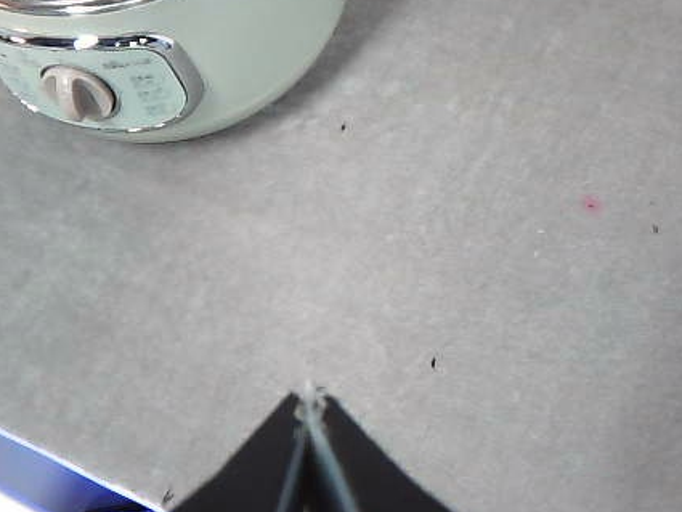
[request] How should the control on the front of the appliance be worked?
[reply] Grip the knob and turn it gently.
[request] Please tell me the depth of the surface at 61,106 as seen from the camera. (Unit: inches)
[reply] 15.2 in.
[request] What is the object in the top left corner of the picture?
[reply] It is a rounded, pale green appliance that looks like an electric cooking pot.
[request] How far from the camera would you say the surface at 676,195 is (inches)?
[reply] 16.7 in.
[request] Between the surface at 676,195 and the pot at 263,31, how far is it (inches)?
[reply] 9.9 in.
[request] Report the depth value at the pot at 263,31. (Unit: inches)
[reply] 15.8 in.
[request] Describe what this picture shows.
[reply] A grey, speckled surface is seen from above, with part of a pale green appliance at the top left, a blue edge at the bottom left and a dark gripper at the bottom.
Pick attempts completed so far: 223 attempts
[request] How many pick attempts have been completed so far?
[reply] So far, 223 pick attempts have been completed.
